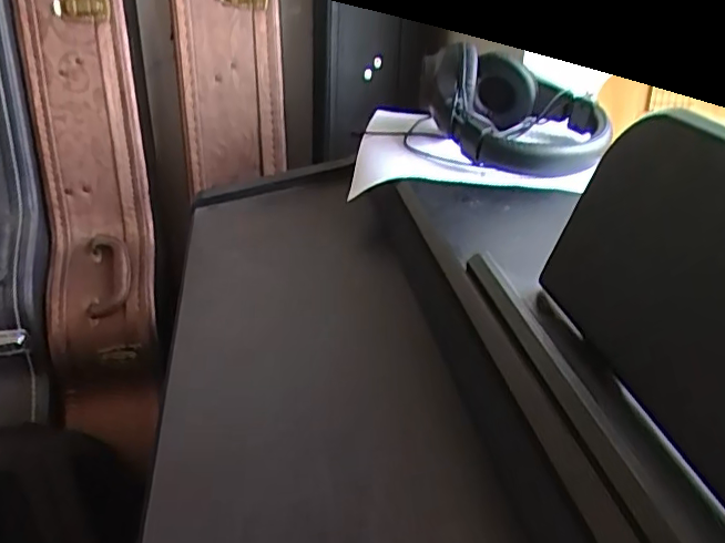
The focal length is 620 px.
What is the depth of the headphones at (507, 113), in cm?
61.6
